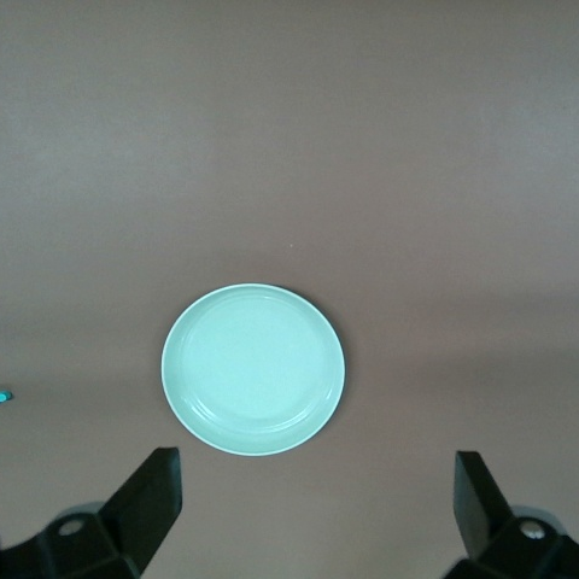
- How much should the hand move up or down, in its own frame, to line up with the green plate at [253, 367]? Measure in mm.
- Move the gripper 69 millimeters down.
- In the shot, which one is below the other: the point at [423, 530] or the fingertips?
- The point at [423, 530] appears below the fingertips in the shot.
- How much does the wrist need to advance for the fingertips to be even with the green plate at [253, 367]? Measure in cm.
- Something like 36.5 centimeters.
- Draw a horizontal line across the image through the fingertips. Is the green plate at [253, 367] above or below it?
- The green plate at [253, 367] appears above the fingertips in the image.
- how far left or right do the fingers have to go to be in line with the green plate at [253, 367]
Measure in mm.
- Approximately 99 millimeters to the left.
